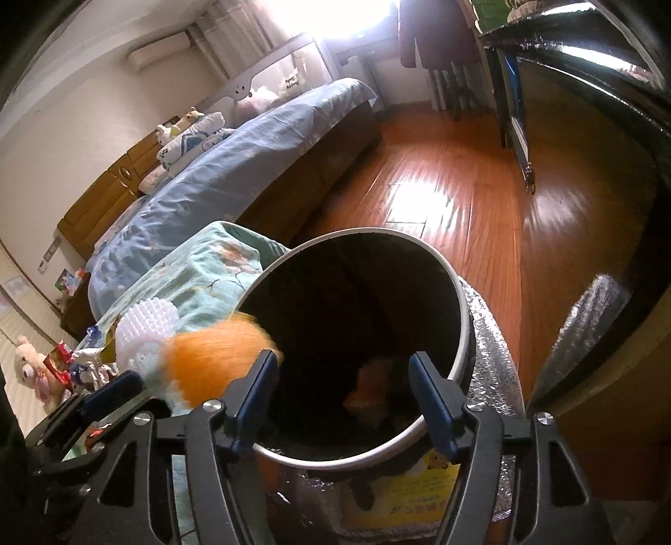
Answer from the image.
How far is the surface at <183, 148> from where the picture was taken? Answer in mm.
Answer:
Roughly 1359 mm.
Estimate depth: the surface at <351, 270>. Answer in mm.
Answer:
Roughly 258 mm from the viewpoint.
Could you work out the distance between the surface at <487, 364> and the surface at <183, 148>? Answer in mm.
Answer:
It's about 1994 mm.
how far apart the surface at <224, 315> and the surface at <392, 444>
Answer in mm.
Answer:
approx 208 mm
